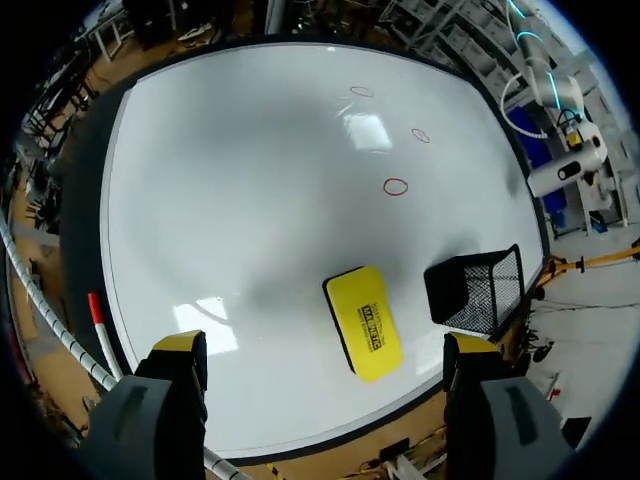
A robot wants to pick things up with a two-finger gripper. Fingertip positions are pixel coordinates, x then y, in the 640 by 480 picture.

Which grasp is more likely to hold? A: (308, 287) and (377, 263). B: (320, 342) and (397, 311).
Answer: B

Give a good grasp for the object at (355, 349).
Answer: [[327, 340], [391, 310]]

